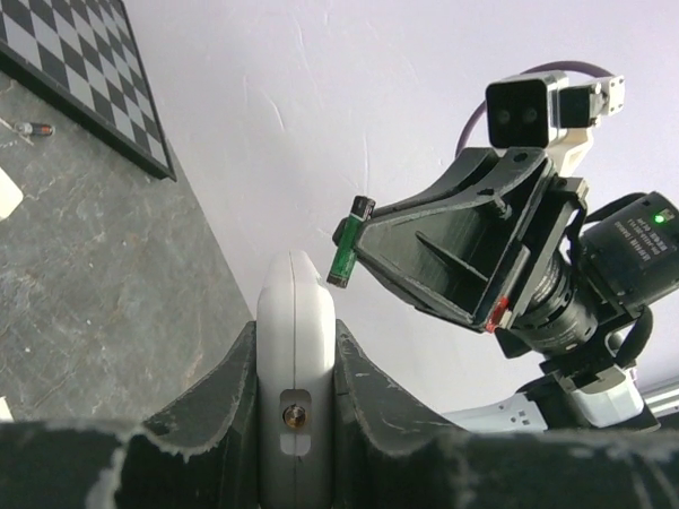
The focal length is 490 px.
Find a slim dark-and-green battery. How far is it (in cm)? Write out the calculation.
Position in the image: (344, 262)
Endpoints: (336, 285), (365, 197)
Size in the image = √((365 - 336)² + (285 - 197)²) = 93 px
True size ≈ 4.2 cm
Depth = focal length · true size / size in the image = 490 · 4.2 / 93 = 22.1 cm
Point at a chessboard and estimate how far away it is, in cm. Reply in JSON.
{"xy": [58, 42], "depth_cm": 47.1}
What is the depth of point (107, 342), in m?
0.398
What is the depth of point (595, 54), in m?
0.702
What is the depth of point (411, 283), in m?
0.236
